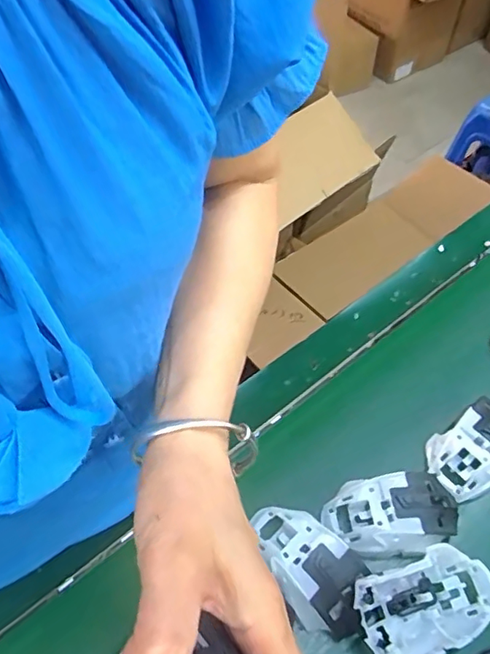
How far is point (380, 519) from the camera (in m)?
0.44
